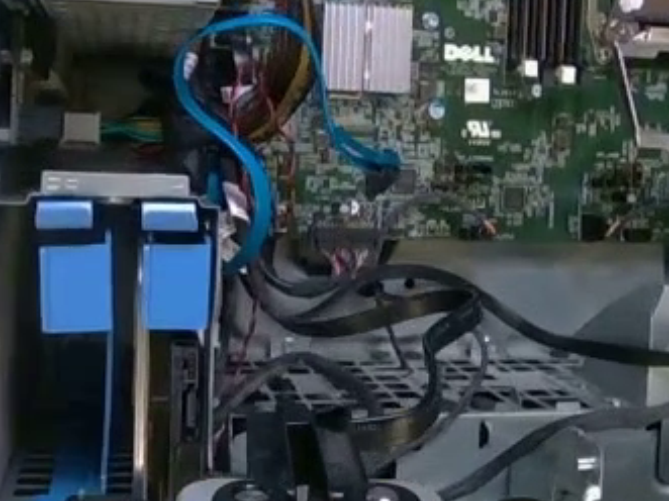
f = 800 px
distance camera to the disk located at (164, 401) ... 0.249 m
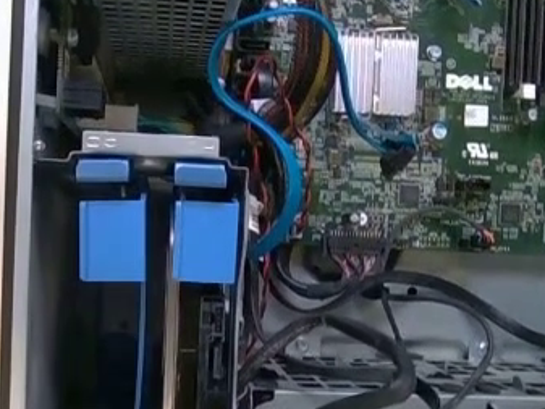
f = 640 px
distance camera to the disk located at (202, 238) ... 0.205 m
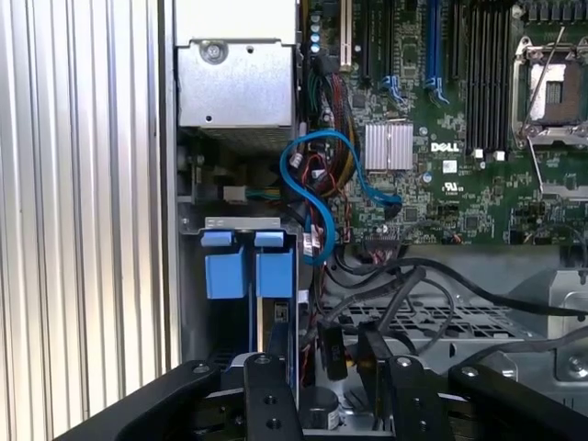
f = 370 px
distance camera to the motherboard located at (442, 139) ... 0.341 m
